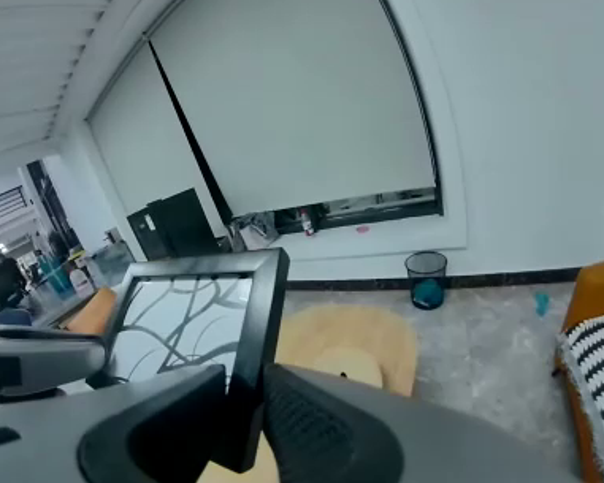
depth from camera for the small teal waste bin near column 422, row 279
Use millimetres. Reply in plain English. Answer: The small teal waste bin near column 422, row 279 is at a depth of 1402 mm.
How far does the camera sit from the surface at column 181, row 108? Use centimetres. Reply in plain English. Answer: The surface at column 181, row 108 is at a depth of 178.9 cm.
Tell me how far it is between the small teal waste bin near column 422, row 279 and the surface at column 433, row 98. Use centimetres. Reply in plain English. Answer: The small teal waste bin near column 422, row 279 and the surface at column 433, row 98 are 96.8 cm apart.
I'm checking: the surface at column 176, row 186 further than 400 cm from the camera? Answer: No.
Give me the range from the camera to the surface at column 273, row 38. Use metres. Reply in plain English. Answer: The depth of the surface at column 273, row 38 is 1.287 m.
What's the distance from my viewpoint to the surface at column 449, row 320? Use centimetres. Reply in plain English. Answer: Relative to the camera, the surface at column 449, row 320 sits at a depth of 120.4 cm.
